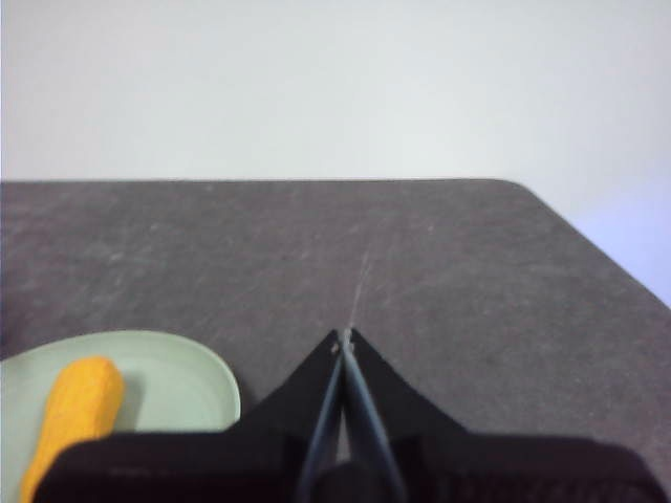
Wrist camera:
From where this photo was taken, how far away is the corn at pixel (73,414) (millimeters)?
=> 272 mm.
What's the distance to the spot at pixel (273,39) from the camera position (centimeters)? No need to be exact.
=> 70 cm.
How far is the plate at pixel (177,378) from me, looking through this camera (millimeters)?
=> 343 mm.
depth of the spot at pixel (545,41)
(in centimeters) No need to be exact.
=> 71 cm.
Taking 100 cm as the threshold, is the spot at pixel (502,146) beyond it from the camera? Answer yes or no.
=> No.
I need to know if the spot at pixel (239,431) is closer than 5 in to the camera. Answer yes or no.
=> Yes.
